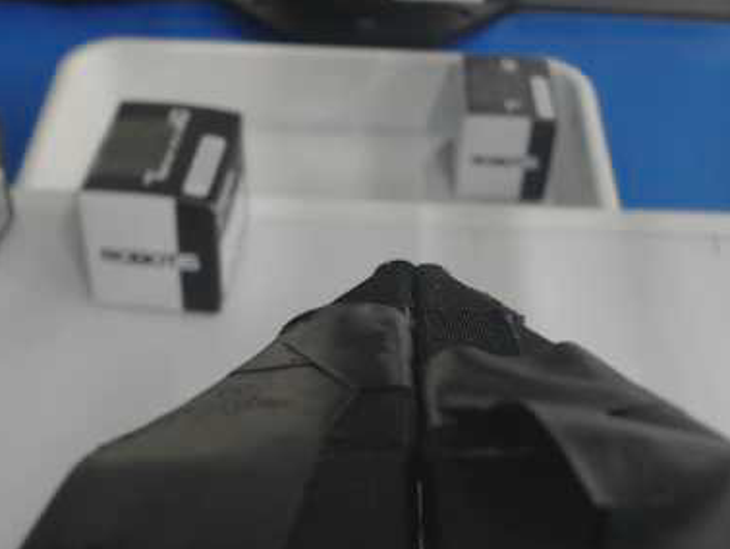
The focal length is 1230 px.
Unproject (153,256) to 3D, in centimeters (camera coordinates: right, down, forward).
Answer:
(-7.6, -0.7, 44.9)

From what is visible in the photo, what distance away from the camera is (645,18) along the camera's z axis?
0.795 meters

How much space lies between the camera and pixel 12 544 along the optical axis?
1.287 ft

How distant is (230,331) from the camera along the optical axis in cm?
46.3

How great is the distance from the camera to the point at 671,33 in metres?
0.783

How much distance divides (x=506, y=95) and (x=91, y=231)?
27.0cm

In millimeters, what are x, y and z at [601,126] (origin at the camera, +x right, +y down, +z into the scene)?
(126, -78, 646)

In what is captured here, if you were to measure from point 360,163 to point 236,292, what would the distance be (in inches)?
7.98

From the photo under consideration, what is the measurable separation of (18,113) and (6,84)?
3.2 centimetres

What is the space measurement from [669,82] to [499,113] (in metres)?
0.166

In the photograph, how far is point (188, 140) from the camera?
1.499 feet

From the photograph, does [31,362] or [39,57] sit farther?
[39,57]

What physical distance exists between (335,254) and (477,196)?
0.167 m

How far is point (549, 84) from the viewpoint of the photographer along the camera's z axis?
0.653 m

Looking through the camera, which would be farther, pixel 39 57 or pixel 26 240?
pixel 39 57

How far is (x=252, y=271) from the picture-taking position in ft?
1.601

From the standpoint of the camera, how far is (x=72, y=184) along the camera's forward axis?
23.96 inches

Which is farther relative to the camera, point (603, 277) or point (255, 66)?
point (255, 66)

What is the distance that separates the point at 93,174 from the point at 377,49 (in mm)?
326

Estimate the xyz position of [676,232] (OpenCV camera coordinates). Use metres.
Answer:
(0.132, -0.018, 0.515)

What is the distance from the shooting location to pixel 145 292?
0.462m
